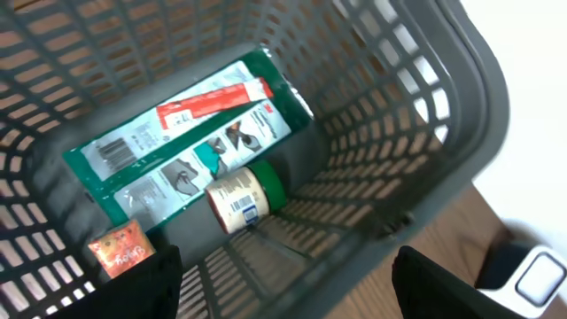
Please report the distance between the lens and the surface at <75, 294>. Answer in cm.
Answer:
Roughly 28.7 cm.
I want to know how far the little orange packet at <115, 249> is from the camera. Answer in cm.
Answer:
Estimated at 31.5 cm.
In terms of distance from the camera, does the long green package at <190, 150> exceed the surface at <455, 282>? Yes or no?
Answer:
yes
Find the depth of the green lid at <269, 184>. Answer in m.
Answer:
Maybe 0.351 m.
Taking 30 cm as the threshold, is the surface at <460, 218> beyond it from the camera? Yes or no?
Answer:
yes
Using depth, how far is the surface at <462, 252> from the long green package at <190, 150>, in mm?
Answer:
Around 518 mm, point to point.
